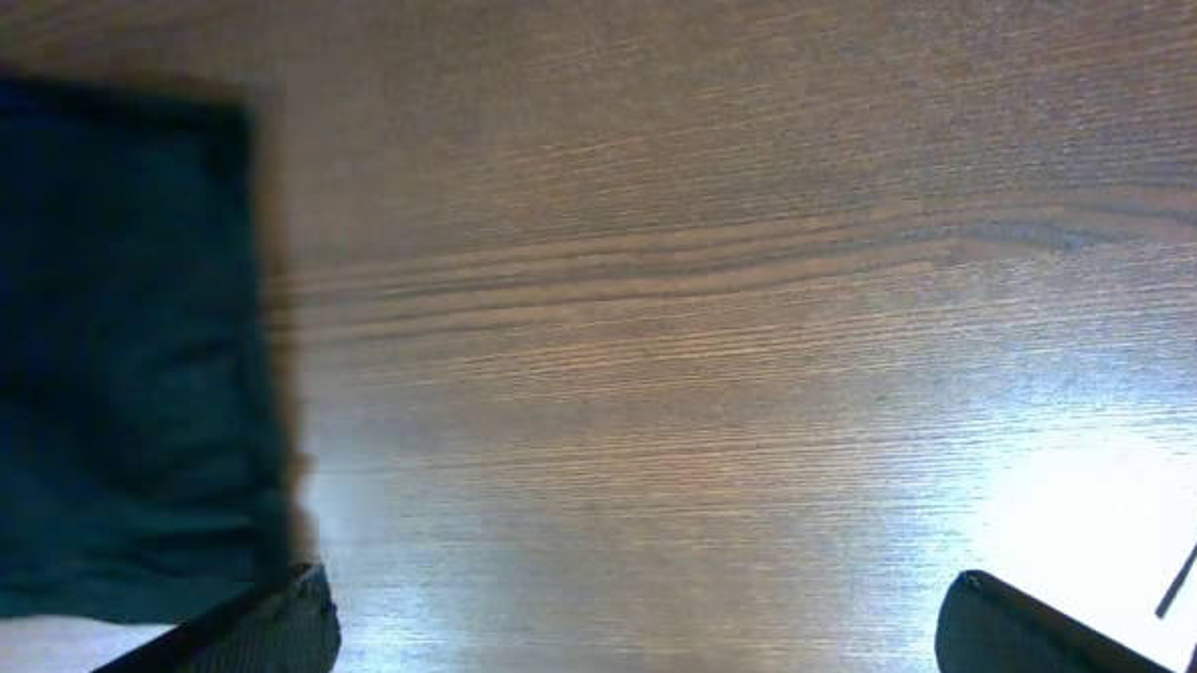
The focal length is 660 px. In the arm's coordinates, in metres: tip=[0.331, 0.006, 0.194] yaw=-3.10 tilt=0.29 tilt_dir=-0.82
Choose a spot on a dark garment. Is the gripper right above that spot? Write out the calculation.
Dark garment: at (142, 514)
Where the gripper would land: (729, 346)
Gap right in the image ≈ -0.331 m
Gap up in the image ≈ -0.109 m
Image right, in the arm's axes = (cos(yaw), sin(yaw)) = (cos(-3.10), sin(-3.10)) = (-0.999, -0.042)
Image up, in the arm's axes = (-sin(yaw), cos(yaw)) = (0.042, -0.999)
Move = gap right × image right + gap up × image up = -0.331 × (-0.999, -0.042) + (-0.109) × (0.042, -0.999) = (0.326, 0.123) m
New position = tip + move = (0.331, 0.006) + (0.326, 0.123) = (0.657, 0.129) m
Distance to move = √(0.326² + 0.123²) = 0.348 m
Lined up (within 0.02 m)? 0.348 ≥ 0.02, so no
